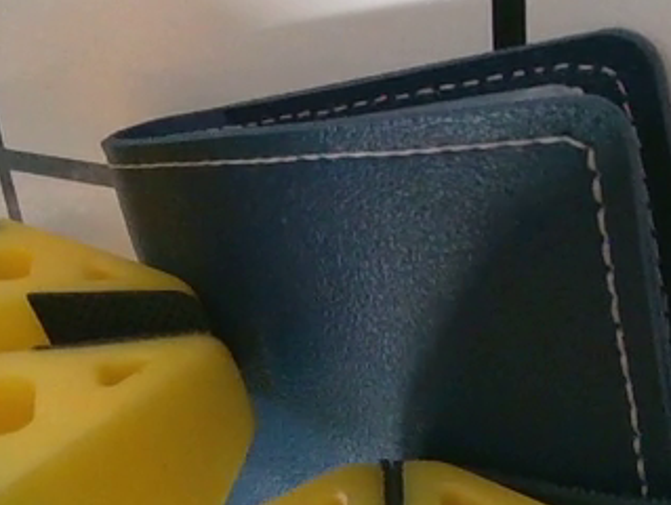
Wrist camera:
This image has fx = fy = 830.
> Measure the straight-line distance from the card holder at (423, 257) to the surface at (43, 503).
A: 4.3 centimetres B: 2.5 centimetres
A
> How far from the camera would you say the card holder at (423, 257) is?
A: 23.0 centimetres B: 13.7 centimetres C: 8.2 centimetres
C
> Estimate the real-world distance between the surface at (285, 34) and the surface at (263, 325).
A: 3.7 centimetres B: 2.5 centimetres
A
> What is the distance between the camera and the surface at (230, 455)?
A: 10.5 centimetres B: 25.4 centimetres C: 39.6 centimetres D: 16.3 centimetres
A
